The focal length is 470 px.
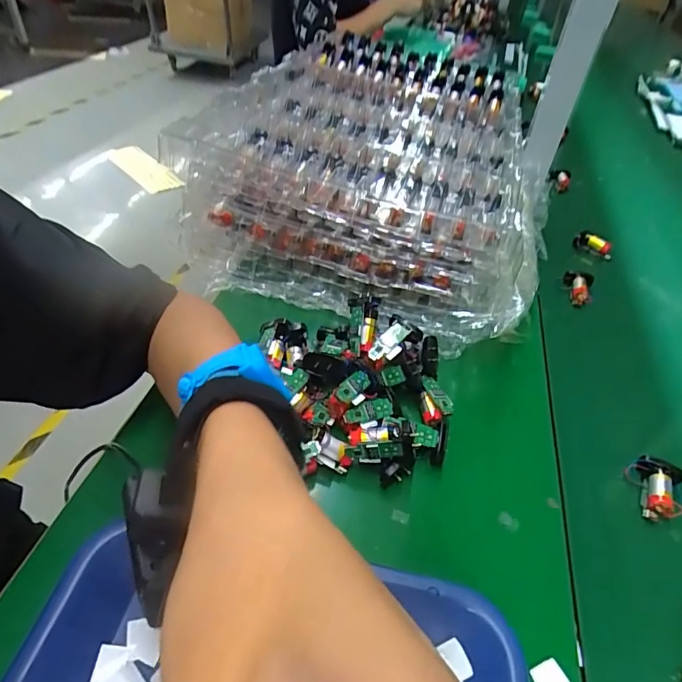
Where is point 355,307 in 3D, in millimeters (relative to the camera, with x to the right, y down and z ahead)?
(12, -29, 408)

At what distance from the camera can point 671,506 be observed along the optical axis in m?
0.36

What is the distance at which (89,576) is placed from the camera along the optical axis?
0.901ft

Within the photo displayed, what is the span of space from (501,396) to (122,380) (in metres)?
0.40

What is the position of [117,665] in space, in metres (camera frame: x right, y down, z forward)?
(-0.120, 0.174, 0.254)

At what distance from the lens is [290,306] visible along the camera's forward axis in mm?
493

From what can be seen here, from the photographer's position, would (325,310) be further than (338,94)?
No

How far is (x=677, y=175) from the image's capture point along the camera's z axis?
2.868 ft

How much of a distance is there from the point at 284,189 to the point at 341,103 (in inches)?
7.79

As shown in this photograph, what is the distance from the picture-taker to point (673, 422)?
30.92 inches

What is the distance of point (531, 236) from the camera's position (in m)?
0.56

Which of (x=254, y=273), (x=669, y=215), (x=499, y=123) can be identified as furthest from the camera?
(x=669, y=215)

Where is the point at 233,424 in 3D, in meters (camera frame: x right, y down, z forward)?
(-0.041, 0.032, 0.183)

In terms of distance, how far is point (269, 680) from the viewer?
0.352 ft

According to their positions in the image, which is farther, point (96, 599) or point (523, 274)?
point (523, 274)

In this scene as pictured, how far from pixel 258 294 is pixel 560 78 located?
496mm

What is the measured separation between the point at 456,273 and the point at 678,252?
495mm

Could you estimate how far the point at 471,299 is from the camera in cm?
46.1

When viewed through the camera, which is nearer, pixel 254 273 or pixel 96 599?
pixel 96 599

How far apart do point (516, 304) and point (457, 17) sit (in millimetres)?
1376

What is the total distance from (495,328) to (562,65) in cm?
40.8

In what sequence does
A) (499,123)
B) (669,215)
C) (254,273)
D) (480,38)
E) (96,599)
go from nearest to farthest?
(96,599) → (254,273) → (499,123) → (669,215) → (480,38)

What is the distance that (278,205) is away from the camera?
0.44 meters
